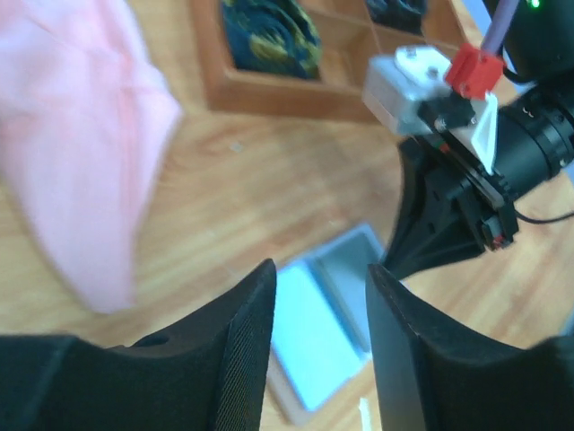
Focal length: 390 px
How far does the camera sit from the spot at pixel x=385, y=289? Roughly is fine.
Roughly 11 cm.
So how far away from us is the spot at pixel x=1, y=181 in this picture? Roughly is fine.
Looks like 25 cm.
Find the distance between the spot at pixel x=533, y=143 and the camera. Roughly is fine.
The spot at pixel x=533, y=143 sits about 22 cm away.
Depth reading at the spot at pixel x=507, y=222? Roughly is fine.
About 24 cm from the camera.
